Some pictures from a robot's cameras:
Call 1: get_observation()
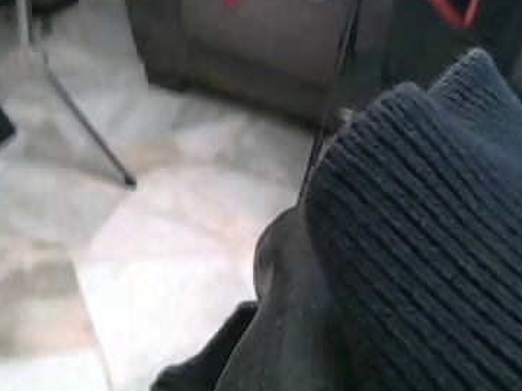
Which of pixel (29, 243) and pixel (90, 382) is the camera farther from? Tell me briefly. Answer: That's pixel (29, 243).
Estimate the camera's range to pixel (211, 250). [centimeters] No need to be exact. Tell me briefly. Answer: 122 centimetres from the camera.
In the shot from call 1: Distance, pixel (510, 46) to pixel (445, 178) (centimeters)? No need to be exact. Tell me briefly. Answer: Approximately 88 centimetres.
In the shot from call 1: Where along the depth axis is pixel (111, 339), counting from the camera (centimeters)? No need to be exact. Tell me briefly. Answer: Somewhere near 105 centimetres.
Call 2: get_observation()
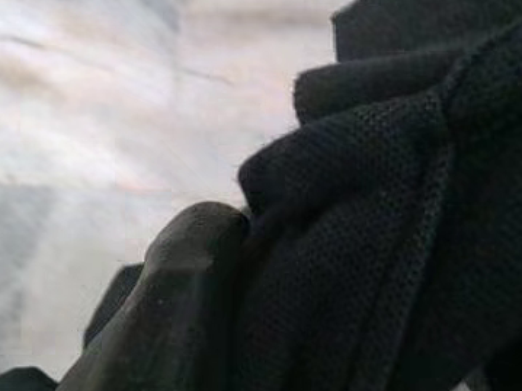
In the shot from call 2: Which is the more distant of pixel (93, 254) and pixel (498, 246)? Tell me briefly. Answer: Pixel (93, 254), by depth.
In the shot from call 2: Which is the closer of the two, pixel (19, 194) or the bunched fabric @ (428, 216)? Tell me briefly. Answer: The bunched fabric @ (428, 216), I think.
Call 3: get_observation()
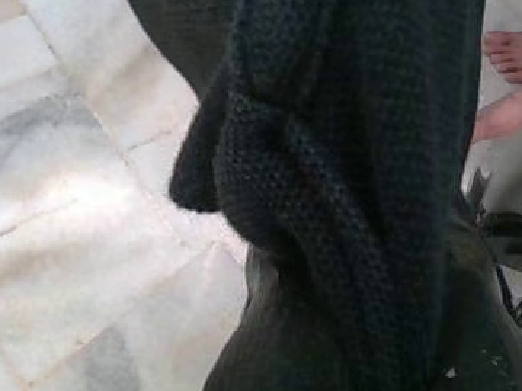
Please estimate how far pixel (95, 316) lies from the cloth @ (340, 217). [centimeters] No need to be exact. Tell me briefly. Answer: Around 74 centimetres.
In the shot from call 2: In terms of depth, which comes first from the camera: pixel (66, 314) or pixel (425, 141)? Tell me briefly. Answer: Going with pixel (425, 141).
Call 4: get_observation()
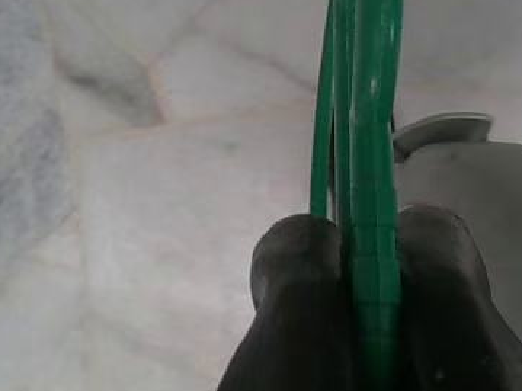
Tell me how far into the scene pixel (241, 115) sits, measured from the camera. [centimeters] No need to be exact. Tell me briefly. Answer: The depth is 60 centimetres.
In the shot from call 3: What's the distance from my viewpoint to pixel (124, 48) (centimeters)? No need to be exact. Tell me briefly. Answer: Roughly 88 centimetres from the viewpoint.
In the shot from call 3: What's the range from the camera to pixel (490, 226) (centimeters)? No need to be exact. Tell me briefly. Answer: I'd estimate 43 centimetres.
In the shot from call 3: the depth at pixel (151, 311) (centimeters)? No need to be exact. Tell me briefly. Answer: 75 centimetres, roughly.
